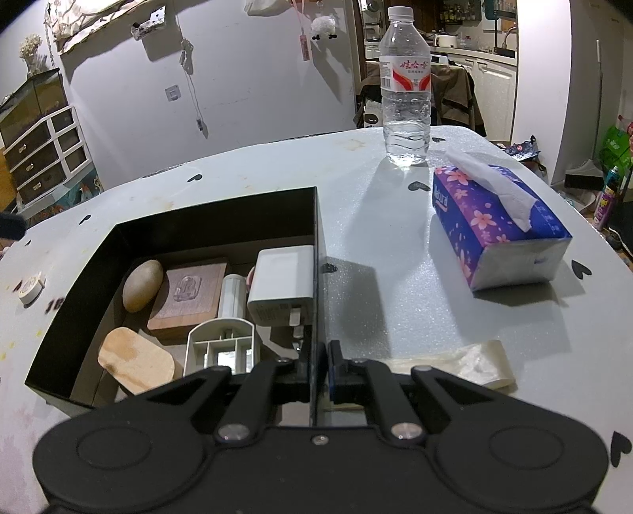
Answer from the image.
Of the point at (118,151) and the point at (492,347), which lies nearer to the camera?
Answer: the point at (492,347)
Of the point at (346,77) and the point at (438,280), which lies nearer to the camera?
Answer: the point at (438,280)
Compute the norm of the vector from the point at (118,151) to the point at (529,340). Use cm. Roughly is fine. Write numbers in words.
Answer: one hundred thirty-seven centimetres
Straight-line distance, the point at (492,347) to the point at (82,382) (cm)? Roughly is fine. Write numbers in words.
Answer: thirty centimetres
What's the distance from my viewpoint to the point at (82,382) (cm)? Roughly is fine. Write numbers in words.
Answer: sixteen centimetres
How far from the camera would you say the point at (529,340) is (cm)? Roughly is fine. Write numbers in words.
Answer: seventeen centimetres
